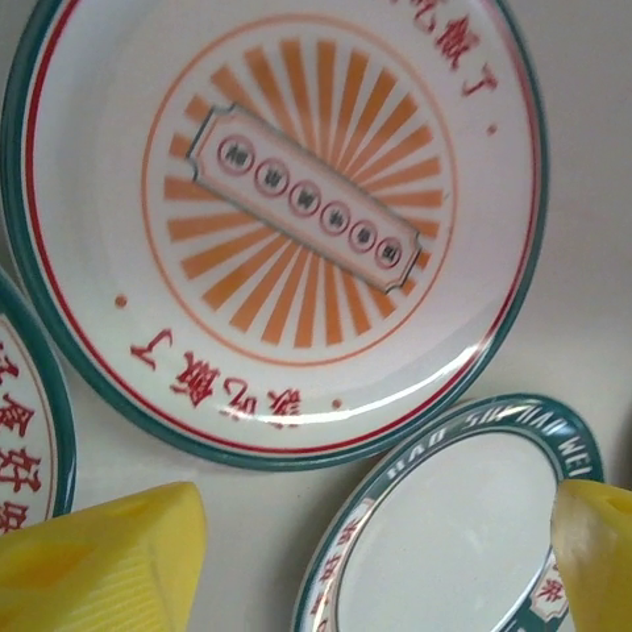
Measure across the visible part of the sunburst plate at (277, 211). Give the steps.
True span ≈ 17.7 cm
Edge pixels: (9, 234), (540, 234)
Span in the image = 540 − 9 = 531 px
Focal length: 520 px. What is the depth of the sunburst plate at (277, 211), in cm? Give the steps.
Distance from the camera = focal length × true span / span in the image = 520 × 17.7 / 531 = 17.3 cm
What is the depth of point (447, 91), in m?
0.184
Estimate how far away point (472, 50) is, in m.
0.180
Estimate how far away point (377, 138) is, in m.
0.176
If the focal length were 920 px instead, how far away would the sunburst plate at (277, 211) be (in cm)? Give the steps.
Distance from the camera = focal length × true span / span in the image = 920 × 17.7 / 531 = 30.7 cm
